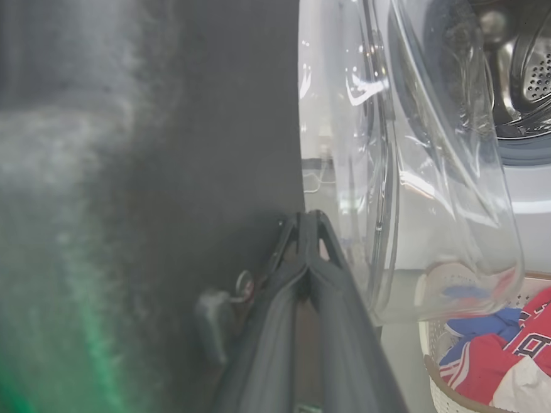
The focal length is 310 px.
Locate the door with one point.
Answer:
(173, 139)

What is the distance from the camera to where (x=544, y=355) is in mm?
372

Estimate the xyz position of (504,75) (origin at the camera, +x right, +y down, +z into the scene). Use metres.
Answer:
(0.556, -0.322, 0.666)

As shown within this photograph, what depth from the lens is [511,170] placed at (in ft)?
1.435

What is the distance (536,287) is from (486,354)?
15.9 centimetres

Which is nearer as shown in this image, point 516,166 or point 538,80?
point 516,166

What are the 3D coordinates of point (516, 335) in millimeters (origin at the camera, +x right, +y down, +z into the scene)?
(346, 189, 398)

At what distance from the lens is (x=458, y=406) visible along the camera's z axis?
0.341 metres

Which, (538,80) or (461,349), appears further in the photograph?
(538,80)

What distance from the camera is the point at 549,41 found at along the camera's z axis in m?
0.598

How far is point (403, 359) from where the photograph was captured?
1.752 ft

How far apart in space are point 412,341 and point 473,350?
0.149m

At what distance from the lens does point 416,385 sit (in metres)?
0.495

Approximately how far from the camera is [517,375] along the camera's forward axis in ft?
1.185

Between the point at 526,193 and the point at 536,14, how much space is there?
0.467 metres

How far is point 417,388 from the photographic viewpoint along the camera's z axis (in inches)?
19.33

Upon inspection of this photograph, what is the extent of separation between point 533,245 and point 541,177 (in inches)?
5.10
